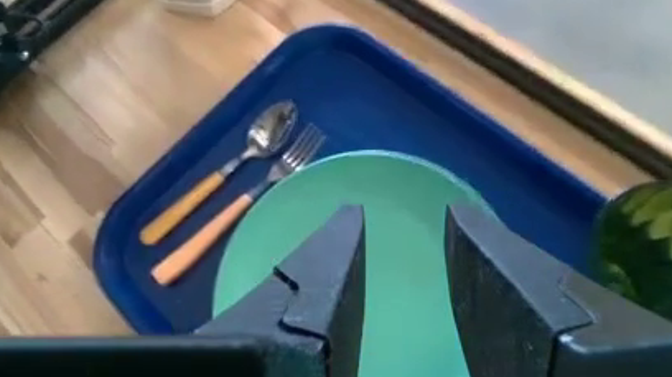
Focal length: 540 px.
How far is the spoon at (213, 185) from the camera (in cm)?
52.3
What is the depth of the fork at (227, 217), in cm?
50.6
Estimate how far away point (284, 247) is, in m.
0.483
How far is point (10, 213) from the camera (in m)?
0.552
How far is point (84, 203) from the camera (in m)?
0.545
